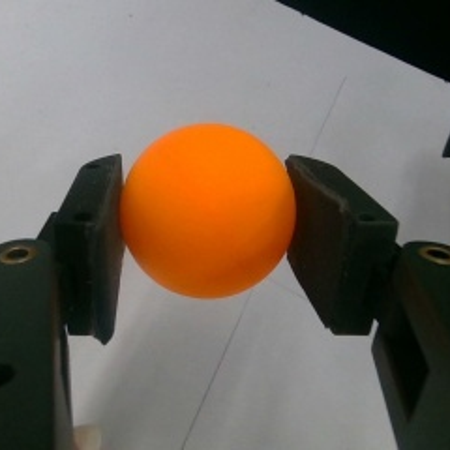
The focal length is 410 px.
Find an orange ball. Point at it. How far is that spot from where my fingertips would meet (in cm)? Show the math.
Where the fingertips would meet: pixel (195, 207), depth ≈ 10.8 cm
Orange ball: pixel (207, 201), depth ≈ 8.3 cm
Ahead = object depth - fingertip depth = 8.3 - 10.8 = -2.5 cm
Right of the fingertips ≈ 0.1 cm
Down from the fingertips ≈ 0.0 cm
Straight-line distance = sqrt(ahead^2 + right^2 + down^2) = sqrt((-2.5)^2 + 0.1^2 + 0.0^2) = 2.5 cm
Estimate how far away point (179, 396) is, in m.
0.15
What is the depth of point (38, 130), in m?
0.20
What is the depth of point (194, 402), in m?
0.15
